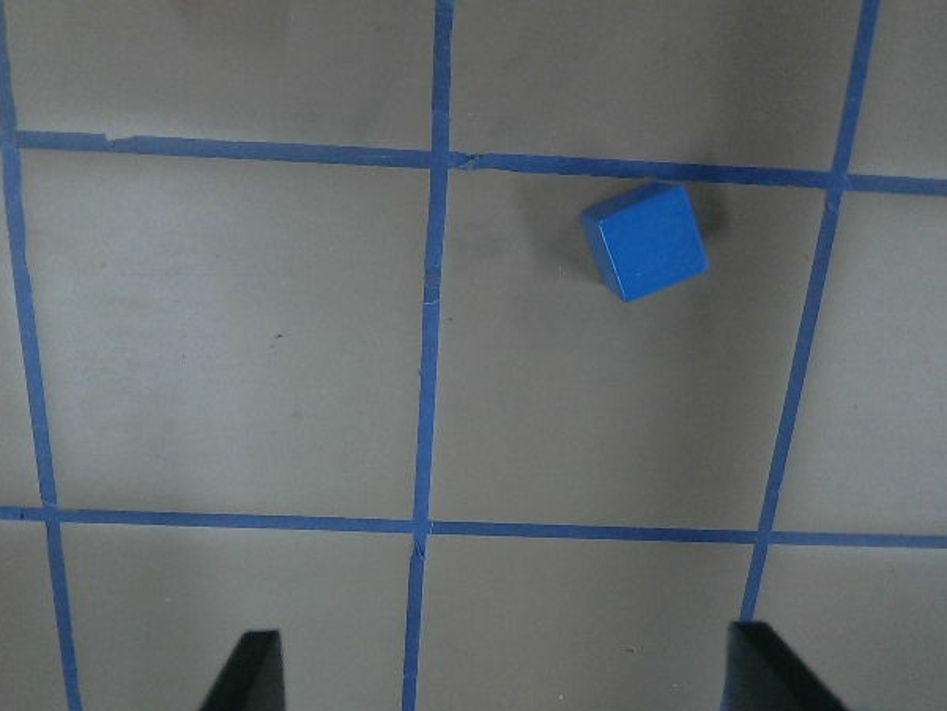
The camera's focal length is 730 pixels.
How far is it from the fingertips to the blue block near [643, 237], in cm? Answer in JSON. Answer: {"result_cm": 28.1}
